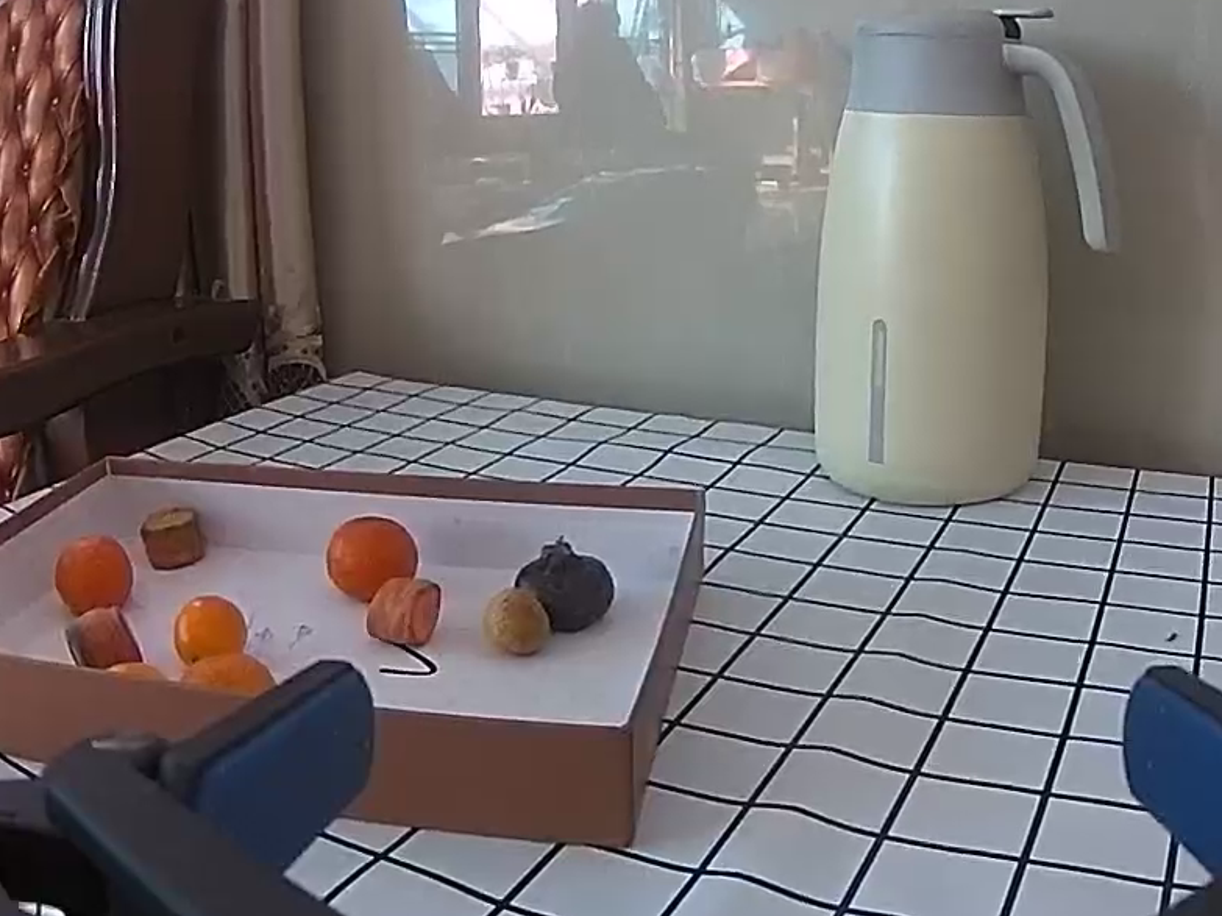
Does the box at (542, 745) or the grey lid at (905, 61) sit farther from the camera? the grey lid
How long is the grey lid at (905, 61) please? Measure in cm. ~8.5 cm
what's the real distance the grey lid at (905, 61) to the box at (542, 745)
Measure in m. ~0.420 m
